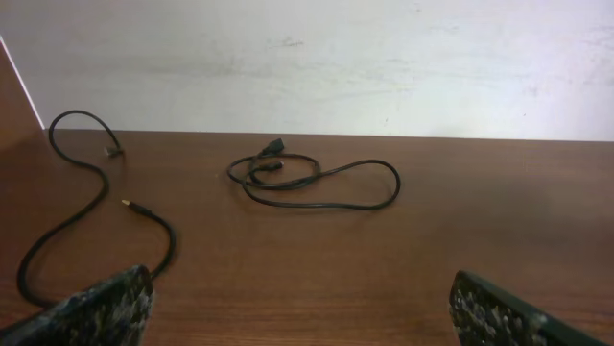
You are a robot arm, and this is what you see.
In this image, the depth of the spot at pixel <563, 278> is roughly 0.320m.
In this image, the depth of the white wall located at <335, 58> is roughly 0.557m.
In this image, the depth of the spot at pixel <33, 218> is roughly 0.388m.
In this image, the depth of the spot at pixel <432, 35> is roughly 0.534m.
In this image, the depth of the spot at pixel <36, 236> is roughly 0.359m.
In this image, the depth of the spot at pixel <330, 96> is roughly 0.591m.
